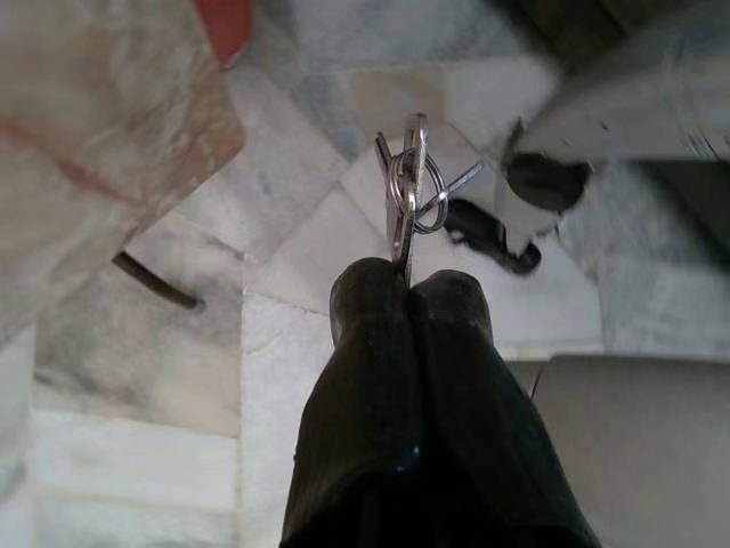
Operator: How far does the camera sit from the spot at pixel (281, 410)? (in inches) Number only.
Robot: 28.6
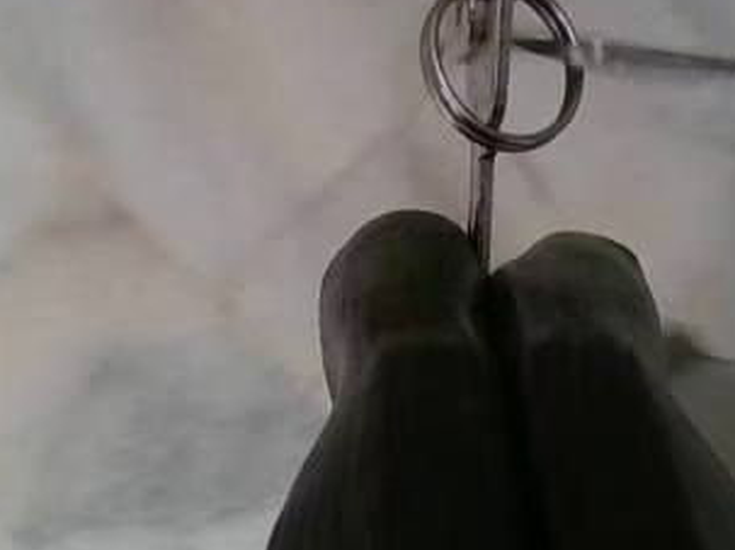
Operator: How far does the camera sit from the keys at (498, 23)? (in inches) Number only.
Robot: 3.8
